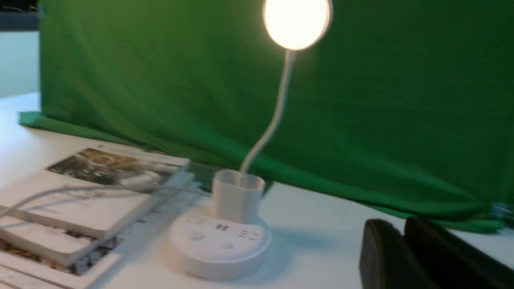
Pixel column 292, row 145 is 7.8cm above the table.
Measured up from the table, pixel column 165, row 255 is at 0.0cm.
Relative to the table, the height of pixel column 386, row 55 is 26.0cm.
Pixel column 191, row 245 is 2.9cm above the table.
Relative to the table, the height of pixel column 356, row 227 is 0.0cm.
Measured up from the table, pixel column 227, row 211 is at 4.4cm.
